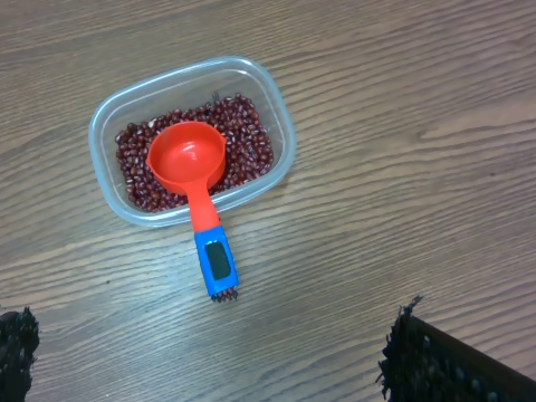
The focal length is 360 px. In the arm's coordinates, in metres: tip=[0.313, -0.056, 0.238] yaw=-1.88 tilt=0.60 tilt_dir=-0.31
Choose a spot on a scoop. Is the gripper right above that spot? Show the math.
Scoop: at (188, 150)
Going straight down, the gripper lands at: (216, 289)
Gap right in the image: about -0.025 m
Gap up in the image: about 0.116 m
Image right, in the arm's axes = (cos(yaw), sin(yaw)) = (cos(-1.88), sin(-1.88)) = (-0.304, -0.953)
Image up, in the arm's axes = (-sin(yaw), cos(yaw)) = (0.953, -0.304)
Move = gap right * image right + gap up * image up = -0.025 * (-0.304, -0.953) + 0.116 * (0.953, -0.304) = (0.118, -0.011) m
New position = tip + move = (0.313, -0.056) + (0.118, -0.011) = (0.431, -0.067) m
Length of the move = sqrt(0.118^2 + (-0.011)^2) = 0.119 m
Lined up (within 0.02 m)? 0.119 >= 0.02, so no
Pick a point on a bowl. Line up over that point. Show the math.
Bowl: at (180, 89)
Going straight down, the gripper lands at: (216, 289)
Gap right in the image: about -0.031 m
Gap up in the image: about 0.163 m
Image right, in the arm's axes = (cos(yaw), sin(yaw)) = (cos(-1.88), sin(-1.88)) = (-0.304, -0.953)
Image up, in the arm's axes = (-sin(yaw), cos(yaw)) = (0.953, -0.304)
Move = gap right * image right + gap up * image up = -0.031 * (-0.304, -0.953) + 0.163 * (0.953, -0.304) = (0.165, -0.020) m
New position = tip + move = (0.313, -0.056) + (0.165, -0.020) = (0.478, -0.076) m
Length of the move = sqrt(0.165^2 + (-0.020)^2) = 0.166 m
Lined up before the move (within 0.02 m)? 0.166 >= 0.02, so no
